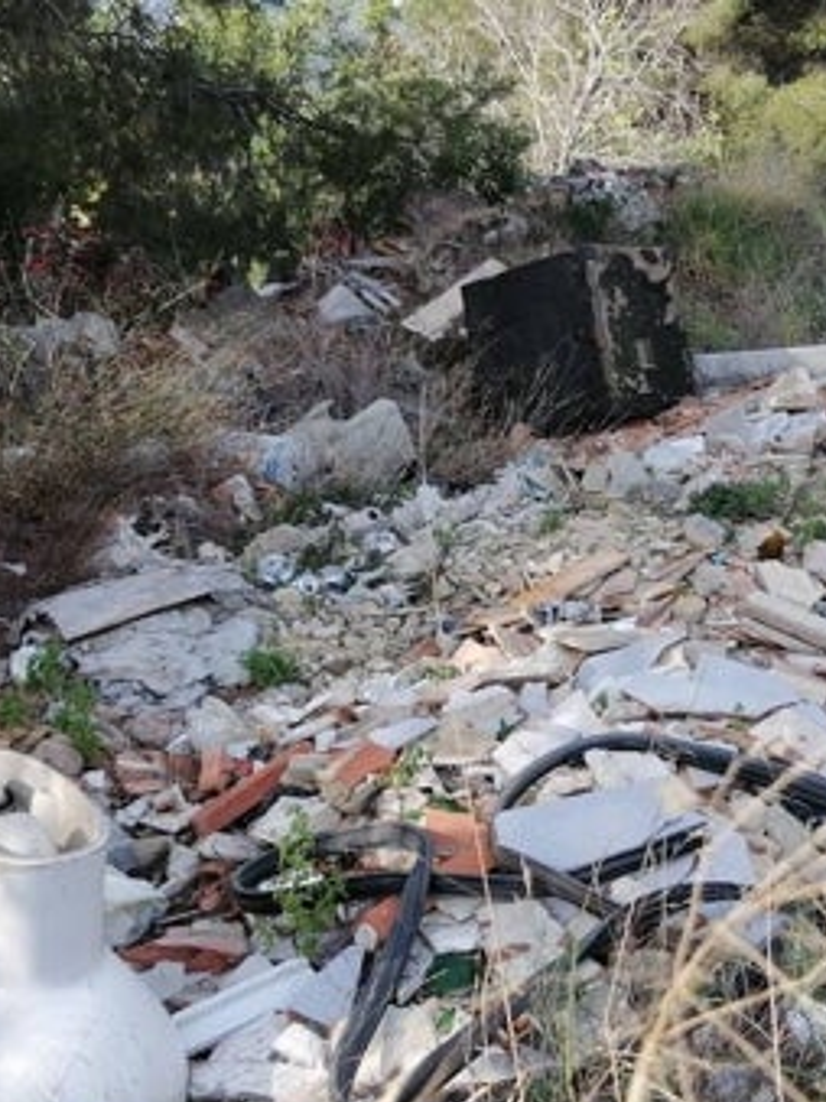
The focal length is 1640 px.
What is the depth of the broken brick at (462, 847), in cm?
304.5
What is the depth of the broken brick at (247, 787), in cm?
344.3
